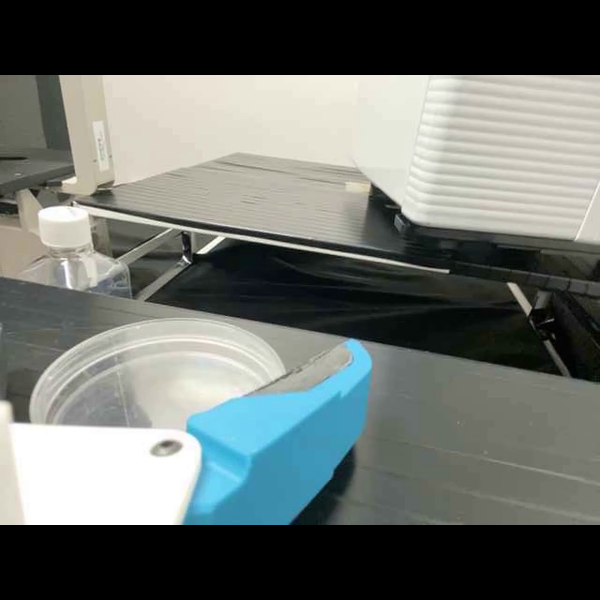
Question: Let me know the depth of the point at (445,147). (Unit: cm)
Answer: approx. 30.5 cm

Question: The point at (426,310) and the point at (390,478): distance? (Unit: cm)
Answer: approx. 54.2 cm

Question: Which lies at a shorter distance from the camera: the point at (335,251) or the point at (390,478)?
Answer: the point at (390,478)

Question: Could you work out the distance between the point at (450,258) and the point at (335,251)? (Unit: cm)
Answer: approx. 10.8 cm

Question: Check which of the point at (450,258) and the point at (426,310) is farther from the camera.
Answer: the point at (426,310)

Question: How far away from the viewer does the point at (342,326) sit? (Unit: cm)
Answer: approx. 61.6 cm

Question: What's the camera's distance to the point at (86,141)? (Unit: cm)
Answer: approx. 44.7 cm

